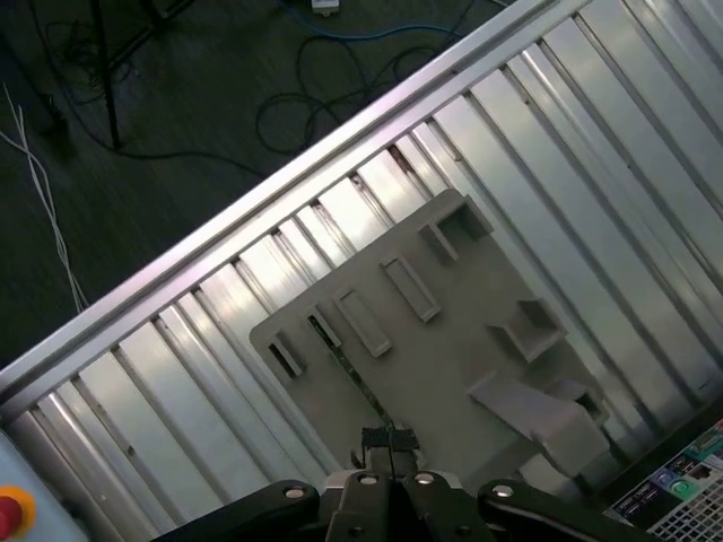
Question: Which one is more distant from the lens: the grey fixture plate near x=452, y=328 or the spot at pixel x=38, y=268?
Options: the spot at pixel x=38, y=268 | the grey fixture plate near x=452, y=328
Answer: the spot at pixel x=38, y=268

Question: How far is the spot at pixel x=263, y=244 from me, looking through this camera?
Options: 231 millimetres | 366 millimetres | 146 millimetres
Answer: 366 millimetres

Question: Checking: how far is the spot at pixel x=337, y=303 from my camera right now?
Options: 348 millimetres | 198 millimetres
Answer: 348 millimetres

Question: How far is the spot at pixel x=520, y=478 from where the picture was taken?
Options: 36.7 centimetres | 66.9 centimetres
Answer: 36.7 centimetres

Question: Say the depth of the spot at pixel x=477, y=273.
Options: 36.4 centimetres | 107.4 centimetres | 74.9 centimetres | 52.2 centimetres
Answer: 36.4 centimetres

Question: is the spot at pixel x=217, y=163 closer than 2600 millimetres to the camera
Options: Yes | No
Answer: Yes

